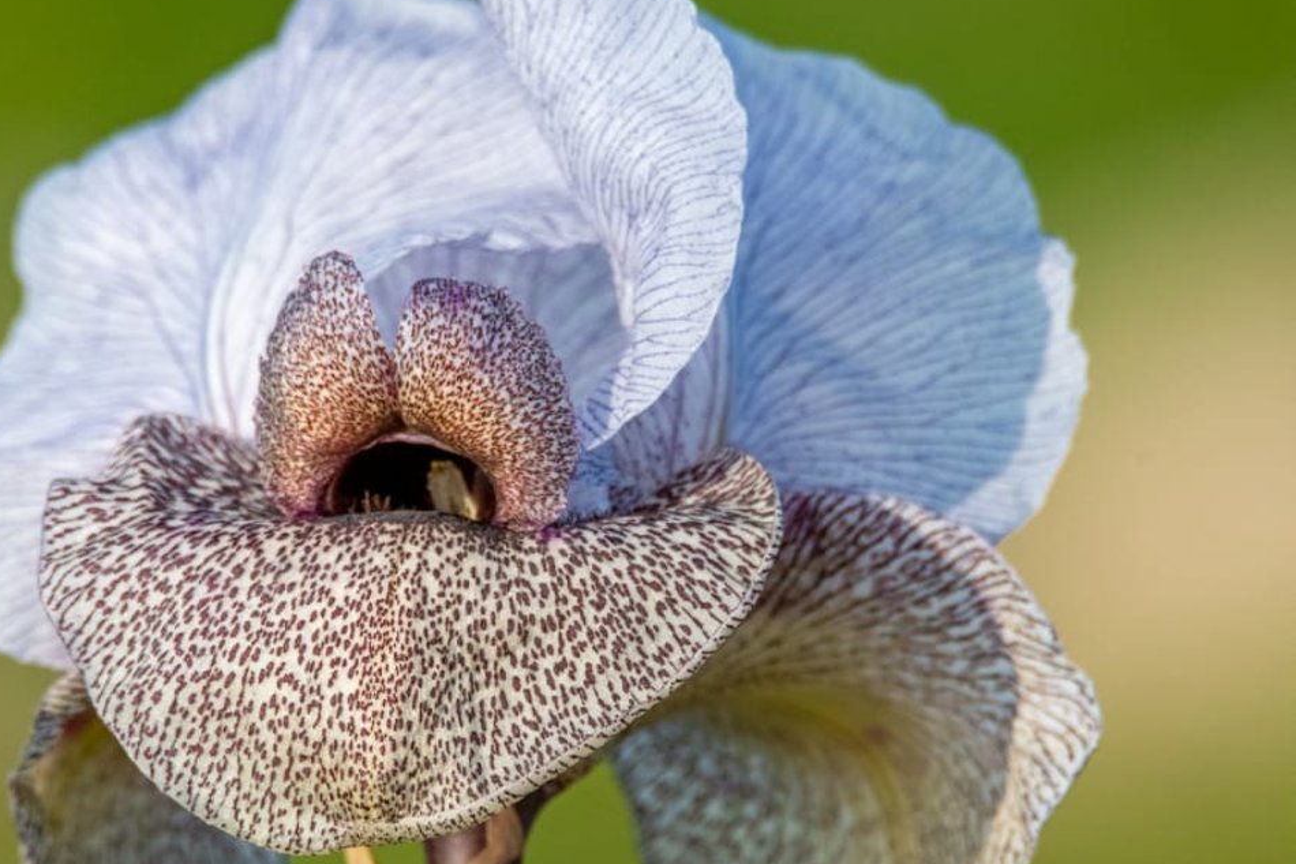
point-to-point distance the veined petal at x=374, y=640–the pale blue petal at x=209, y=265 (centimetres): 6.4
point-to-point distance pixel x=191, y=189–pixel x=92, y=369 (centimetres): 1.8
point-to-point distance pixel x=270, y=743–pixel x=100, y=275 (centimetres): 7.4
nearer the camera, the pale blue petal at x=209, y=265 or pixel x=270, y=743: pixel x=270, y=743
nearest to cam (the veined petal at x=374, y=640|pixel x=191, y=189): veined petal at x=374, y=640
